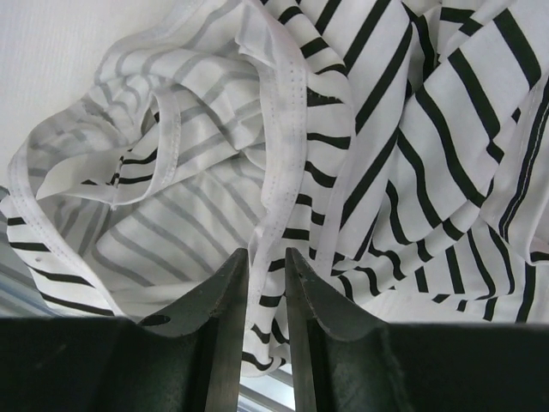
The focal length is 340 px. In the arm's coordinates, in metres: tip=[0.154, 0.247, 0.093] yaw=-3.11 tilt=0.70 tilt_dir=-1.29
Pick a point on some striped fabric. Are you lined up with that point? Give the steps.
Striped fabric: pixel (363, 135)
Spot straight below the gripper: (273, 243)
Gap right in the image ≈ 0.040 m
Gap up in the image ≈ 0.053 m
Image right, in the arm's axes = (cos(yaw), sin(yaw)) = (cos(-3.11), sin(-3.11)) = (-1.000, -0.032)
Image up, in the arm's axes = (-sin(yaw), cos(yaw)) = (0.032, -1.000)
Move = gap right × image right + gap up × image up = 0.040 × (-1.000, -0.032) + 0.053 × (0.032, -1.000) = (-0.038, -0.054) m
Target = tip + move = (0.154, 0.247) + (-0.038, -0.054) = (0.116, 0.193) m
Length of the move = √((-0.038)² + (-0.054)²) = 0.066 m
Lined up (within 0.02 m)? 0.066 ≥ 0.02, so no
